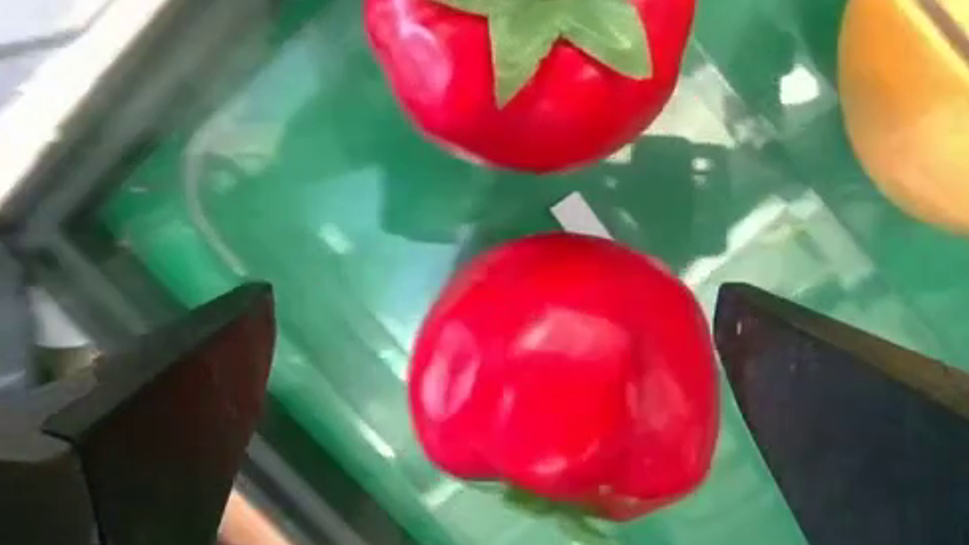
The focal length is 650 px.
For the quickest grab of the yellow plastic lemon, should the gripper parked at the left or right edge of the picture be used?
A) right B) left
-> A) right
If the gripper must move toward the yellow plastic lemon, should it shift right or left in this view?
A) left B) right
-> B) right
